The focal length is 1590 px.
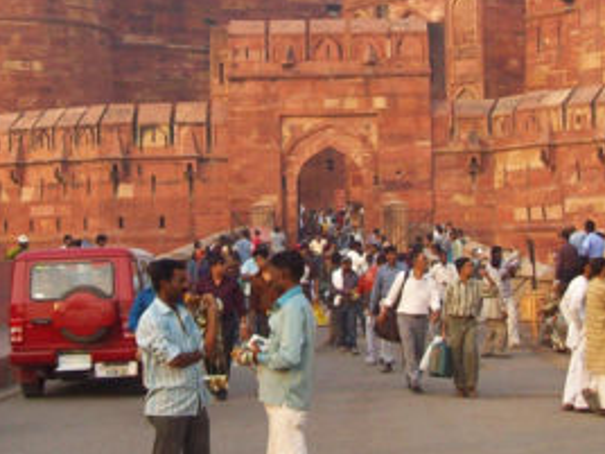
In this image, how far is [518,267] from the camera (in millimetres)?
19140

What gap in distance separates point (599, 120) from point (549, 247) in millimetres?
2192

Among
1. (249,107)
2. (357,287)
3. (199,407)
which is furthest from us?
(249,107)

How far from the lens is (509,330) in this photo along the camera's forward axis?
52.5ft

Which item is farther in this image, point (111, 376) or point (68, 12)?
point (68, 12)

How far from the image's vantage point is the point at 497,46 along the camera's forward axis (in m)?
32.6

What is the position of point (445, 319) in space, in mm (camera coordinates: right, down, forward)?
(1017, 654, 11348)

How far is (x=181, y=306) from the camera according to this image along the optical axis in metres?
6.49

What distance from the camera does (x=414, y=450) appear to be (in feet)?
27.5

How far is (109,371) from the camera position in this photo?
450 inches

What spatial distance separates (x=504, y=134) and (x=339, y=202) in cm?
597

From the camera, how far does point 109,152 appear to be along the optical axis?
2705 centimetres

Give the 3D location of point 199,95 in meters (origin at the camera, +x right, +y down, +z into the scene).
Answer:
(-2.40, -3.05, 36.87)

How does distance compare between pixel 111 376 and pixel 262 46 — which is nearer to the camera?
pixel 111 376

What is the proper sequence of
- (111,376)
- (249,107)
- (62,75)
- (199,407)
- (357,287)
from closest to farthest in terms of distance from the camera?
(199,407) → (111,376) → (357,287) → (249,107) → (62,75)

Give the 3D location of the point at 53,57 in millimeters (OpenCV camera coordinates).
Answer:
(-5072, -3438, 32008)

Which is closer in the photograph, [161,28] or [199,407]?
[199,407]

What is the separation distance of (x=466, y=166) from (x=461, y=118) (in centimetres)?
86

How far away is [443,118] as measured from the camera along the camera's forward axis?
26966 mm

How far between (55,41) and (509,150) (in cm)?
1049

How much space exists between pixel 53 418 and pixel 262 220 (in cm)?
1575

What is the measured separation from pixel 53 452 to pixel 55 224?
1920 cm

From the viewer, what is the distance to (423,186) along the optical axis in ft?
87.3
